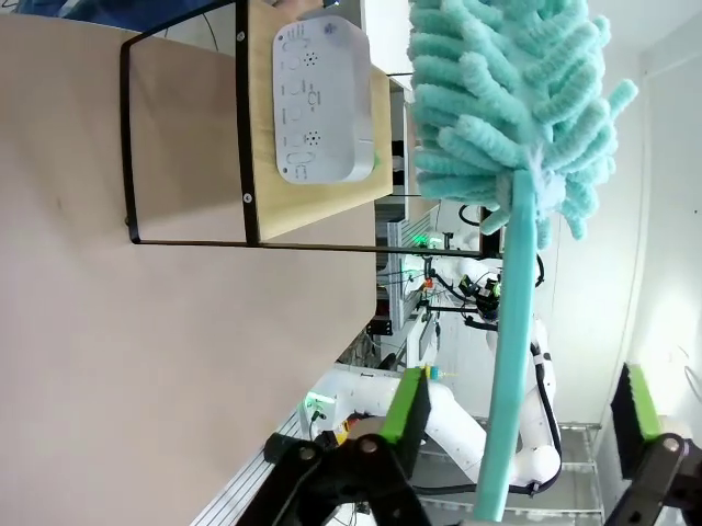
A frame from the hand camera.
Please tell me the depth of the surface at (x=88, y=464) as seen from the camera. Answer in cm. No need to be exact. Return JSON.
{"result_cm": 33}
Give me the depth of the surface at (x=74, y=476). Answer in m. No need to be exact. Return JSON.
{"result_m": 0.30}
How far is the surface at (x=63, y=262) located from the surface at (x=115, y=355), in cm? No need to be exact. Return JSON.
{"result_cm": 14}
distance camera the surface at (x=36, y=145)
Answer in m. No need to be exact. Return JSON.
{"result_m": 0.26}
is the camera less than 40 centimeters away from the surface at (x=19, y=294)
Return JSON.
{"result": true}
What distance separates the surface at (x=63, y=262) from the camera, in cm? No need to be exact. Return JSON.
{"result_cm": 32}
